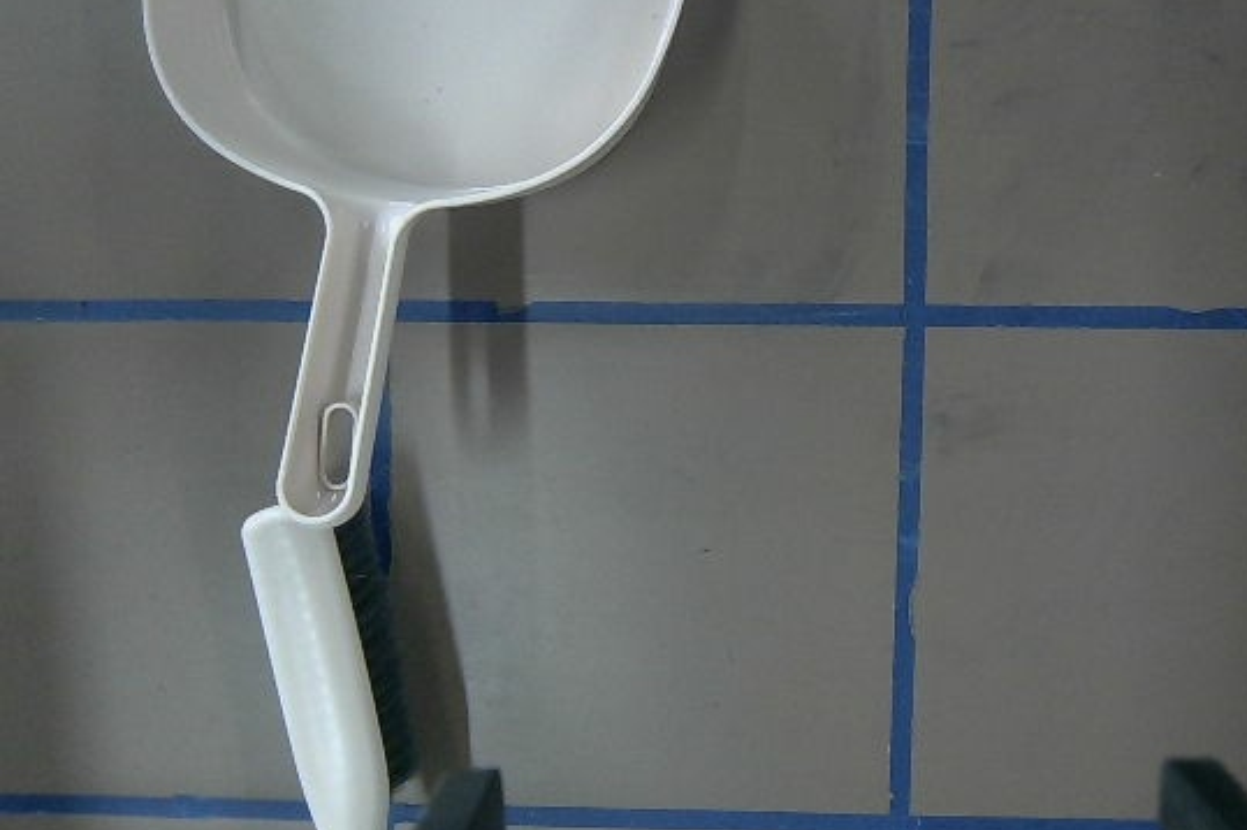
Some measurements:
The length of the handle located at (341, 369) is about 0.128 m.
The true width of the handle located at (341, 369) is 0.032 m.
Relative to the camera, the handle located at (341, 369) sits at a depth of 0.430 m.
